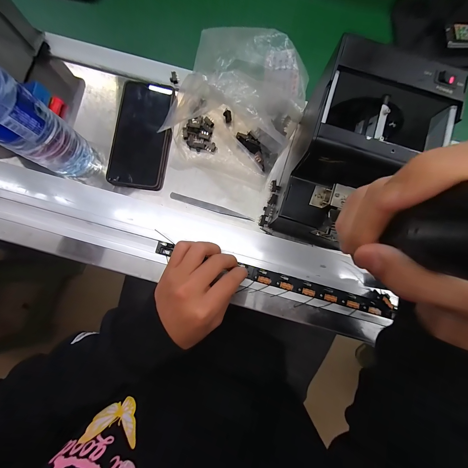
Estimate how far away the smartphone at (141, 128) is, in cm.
34.2
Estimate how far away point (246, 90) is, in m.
0.267
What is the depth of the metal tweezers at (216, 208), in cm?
33.6
